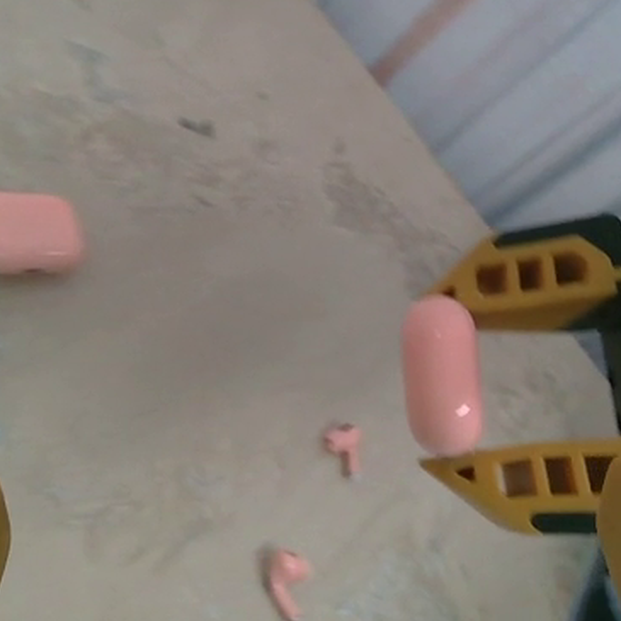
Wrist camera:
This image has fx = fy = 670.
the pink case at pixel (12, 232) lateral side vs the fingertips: left
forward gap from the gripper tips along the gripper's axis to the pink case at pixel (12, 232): 22.5 cm
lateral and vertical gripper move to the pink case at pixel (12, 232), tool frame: 13.9 cm left, 6.3 cm down
